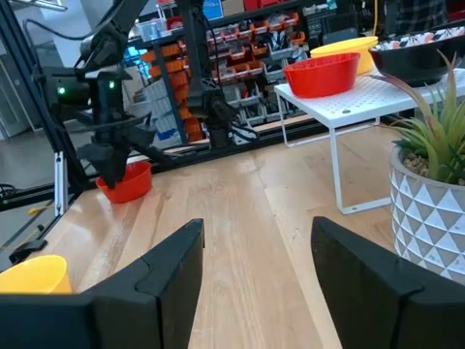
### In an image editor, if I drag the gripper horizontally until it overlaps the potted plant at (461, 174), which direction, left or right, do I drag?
right

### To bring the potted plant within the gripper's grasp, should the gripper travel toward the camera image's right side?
yes

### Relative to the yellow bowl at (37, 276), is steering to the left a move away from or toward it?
toward

